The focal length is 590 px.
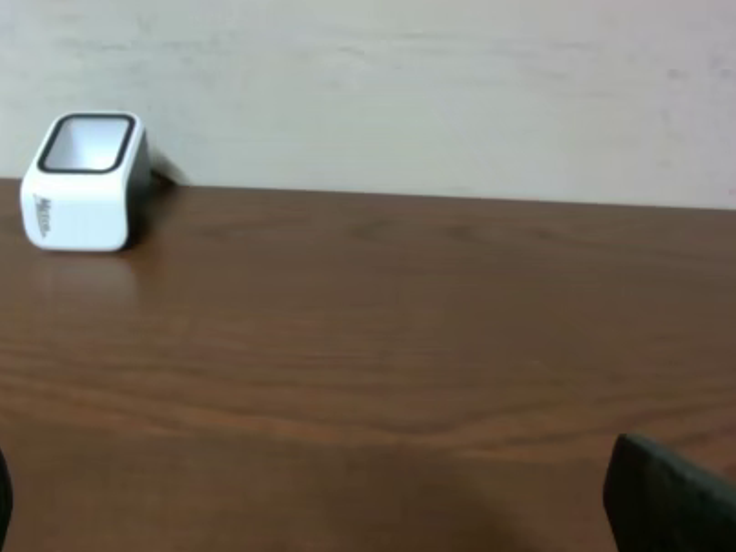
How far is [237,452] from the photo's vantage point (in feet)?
1.00

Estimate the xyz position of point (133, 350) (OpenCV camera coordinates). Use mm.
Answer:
(-153, 49, 371)

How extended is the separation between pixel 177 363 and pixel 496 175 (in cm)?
37.3

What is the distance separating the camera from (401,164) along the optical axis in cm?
59.4

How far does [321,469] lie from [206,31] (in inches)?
16.21

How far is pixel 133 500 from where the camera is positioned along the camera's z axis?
276 mm

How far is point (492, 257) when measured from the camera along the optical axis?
0.50 metres

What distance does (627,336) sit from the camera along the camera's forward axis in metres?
0.42

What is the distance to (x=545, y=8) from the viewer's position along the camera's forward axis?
522mm

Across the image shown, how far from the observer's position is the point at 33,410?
318 millimetres

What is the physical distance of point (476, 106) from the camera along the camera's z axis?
56.5 centimetres

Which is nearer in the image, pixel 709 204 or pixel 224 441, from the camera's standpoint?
pixel 224 441

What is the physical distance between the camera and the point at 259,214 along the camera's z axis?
550 millimetres

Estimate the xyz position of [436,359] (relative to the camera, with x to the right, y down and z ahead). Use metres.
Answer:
(0.042, 0.053, 0.384)

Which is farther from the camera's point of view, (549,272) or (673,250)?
(673,250)

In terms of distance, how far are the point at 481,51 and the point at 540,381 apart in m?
0.31

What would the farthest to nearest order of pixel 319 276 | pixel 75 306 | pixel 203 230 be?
pixel 203 230
pixel 319 276
pixel 75 306

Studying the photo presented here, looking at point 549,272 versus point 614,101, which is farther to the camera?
point 614,101

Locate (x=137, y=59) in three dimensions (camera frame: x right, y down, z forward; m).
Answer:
(-0.218, -0.205, 0.538)

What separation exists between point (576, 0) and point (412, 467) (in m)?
0.42

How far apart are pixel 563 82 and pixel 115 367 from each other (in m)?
0.45

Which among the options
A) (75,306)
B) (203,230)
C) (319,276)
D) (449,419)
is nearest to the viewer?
(449,419)

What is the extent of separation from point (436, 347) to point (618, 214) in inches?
11.56
